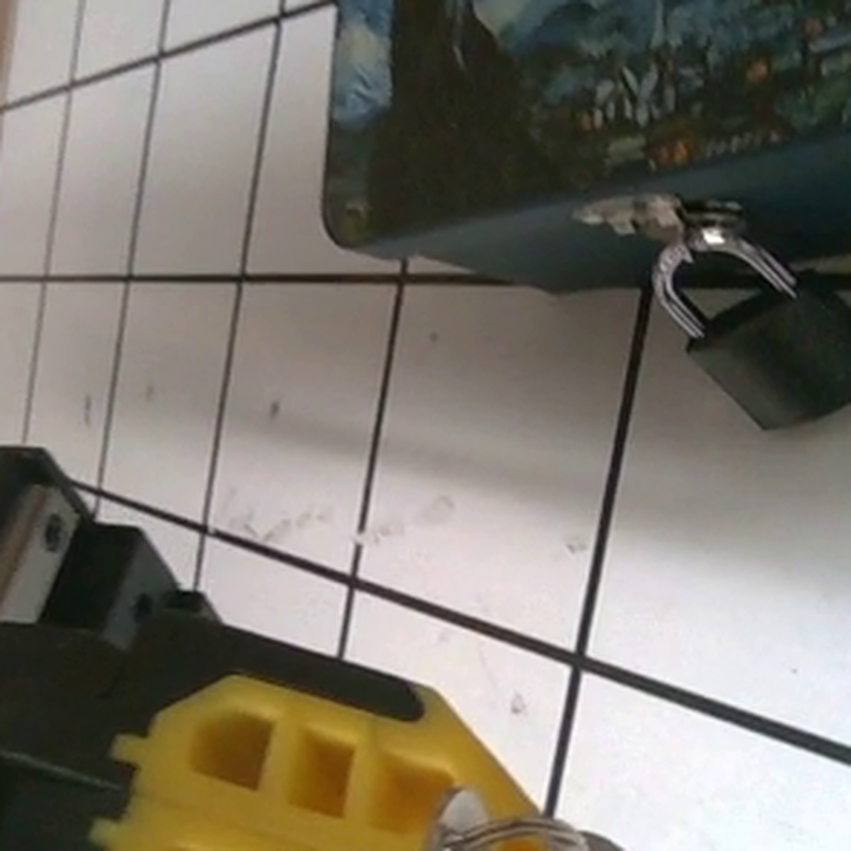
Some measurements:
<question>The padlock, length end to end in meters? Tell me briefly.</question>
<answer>Approximately 0.050 m.</answer>
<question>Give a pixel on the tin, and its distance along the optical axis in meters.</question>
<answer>(768, 18), 0.182 m</answer>
